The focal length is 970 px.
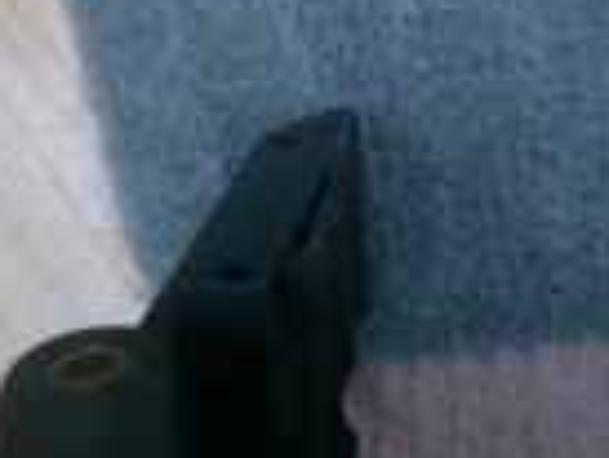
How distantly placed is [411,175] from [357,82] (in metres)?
0.014

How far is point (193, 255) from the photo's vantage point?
0.243 feet

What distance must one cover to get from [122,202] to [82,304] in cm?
1.3

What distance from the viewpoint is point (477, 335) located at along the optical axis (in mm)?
115

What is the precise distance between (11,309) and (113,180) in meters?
0.020

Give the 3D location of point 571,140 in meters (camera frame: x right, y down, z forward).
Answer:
(0.031, -0.010, 0.109)

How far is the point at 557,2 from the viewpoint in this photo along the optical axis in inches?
4.21

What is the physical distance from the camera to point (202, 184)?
4.67 inches

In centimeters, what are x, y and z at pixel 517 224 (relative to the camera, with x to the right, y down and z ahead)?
(2.5, 0.0, 11.2)

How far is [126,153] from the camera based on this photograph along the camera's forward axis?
4.72 inches

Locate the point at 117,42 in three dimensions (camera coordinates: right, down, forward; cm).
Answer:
(-2.1, -2.2, 11.8)

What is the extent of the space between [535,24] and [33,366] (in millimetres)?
66

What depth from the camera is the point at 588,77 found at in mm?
108

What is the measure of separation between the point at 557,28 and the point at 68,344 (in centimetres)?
6.5

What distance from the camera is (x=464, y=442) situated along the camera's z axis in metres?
0.117

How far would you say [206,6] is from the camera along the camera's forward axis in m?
0.115

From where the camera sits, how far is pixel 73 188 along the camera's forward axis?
0.122m

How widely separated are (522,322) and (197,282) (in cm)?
5.5
